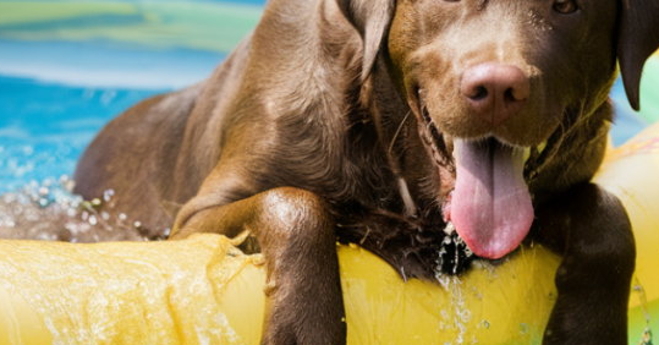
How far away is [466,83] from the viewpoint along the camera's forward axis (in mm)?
2243

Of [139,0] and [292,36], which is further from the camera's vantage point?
[139,0]

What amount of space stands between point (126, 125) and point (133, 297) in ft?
5.14

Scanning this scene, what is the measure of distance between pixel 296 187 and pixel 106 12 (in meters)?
3.75

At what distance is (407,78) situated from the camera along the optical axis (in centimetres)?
253

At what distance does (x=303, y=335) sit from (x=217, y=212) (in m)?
0.51

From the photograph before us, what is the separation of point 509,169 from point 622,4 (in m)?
0.53

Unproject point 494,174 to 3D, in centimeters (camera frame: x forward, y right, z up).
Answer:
(243, 37, 0)

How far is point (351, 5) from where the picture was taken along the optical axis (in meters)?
2.64

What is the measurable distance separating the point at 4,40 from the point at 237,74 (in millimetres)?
3192

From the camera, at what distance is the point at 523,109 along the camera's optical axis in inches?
89.2

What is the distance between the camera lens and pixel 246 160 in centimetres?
278

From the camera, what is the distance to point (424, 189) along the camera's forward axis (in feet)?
8.83

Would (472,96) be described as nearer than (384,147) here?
Yes

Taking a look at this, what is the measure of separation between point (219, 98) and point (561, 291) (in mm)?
1193

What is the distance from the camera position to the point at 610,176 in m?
2.98

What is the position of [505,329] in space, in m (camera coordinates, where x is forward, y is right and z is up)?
(2.59, 0.43, -0.38)

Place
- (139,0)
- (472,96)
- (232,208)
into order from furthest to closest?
(139,0)
(232,208)
(472,96)

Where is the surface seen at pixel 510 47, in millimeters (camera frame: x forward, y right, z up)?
(2325, 391, 272)

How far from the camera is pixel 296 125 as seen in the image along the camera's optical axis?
274 centimetres

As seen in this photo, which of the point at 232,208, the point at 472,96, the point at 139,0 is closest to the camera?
the point at 472,96

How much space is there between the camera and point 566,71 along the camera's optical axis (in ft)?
8.00
